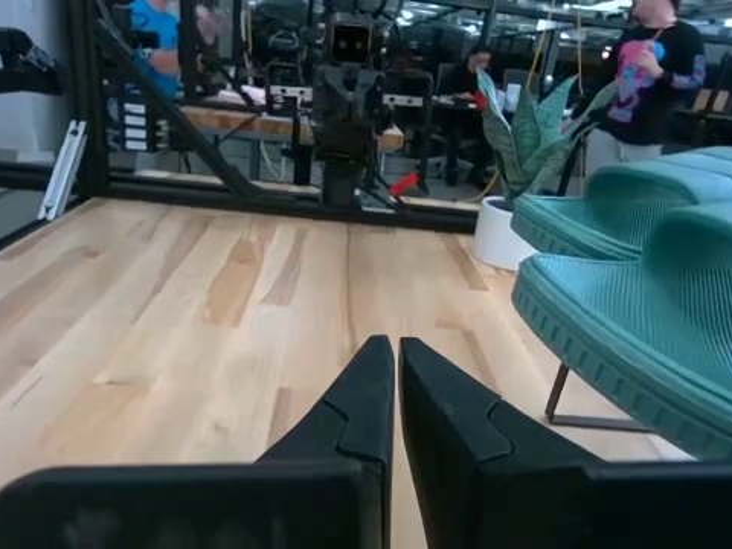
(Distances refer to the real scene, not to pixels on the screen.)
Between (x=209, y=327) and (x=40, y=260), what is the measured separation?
225mm

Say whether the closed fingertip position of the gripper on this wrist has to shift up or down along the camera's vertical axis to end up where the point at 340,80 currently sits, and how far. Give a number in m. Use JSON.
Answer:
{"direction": "up", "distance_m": 0.226}

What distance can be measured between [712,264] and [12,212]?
73.2cm

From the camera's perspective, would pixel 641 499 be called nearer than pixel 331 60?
Yes

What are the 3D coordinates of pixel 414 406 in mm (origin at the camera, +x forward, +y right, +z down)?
(90, 9, 24)

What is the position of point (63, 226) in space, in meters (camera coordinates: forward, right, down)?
(0.600, -0.371, -0.059)

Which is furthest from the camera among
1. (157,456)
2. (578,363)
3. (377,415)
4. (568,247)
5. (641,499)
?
(157,456)

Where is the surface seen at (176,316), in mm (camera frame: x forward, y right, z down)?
(443, -170, 37)

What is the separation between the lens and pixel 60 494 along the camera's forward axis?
35mm

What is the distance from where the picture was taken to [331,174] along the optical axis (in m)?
0.730

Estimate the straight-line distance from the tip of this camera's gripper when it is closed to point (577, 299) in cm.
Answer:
6.6

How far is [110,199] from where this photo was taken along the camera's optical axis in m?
0.722

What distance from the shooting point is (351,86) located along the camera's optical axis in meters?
0.536

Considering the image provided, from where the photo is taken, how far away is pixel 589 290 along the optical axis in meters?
0.158

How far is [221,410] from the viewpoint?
34.0 centimetres

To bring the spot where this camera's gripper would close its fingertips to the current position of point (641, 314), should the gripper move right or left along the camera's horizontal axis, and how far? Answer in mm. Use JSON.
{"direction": "right", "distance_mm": 77}

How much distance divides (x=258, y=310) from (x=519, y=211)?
0.306 meters

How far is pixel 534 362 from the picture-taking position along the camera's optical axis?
0.449m

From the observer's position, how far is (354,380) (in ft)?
0.269

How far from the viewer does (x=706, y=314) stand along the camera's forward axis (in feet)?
0.537

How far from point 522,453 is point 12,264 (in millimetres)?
576

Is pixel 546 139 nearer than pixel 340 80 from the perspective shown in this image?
No

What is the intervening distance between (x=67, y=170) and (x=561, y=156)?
0.635 m

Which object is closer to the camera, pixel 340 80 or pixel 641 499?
pixel 641 499

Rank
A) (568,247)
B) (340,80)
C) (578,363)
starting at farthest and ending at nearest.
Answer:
(340,80) > (568,247) > (578,363)

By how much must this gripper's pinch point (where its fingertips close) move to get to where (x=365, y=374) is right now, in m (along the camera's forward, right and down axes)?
(-0.024, -0.009, -0.001)

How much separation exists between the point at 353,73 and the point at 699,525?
562mm
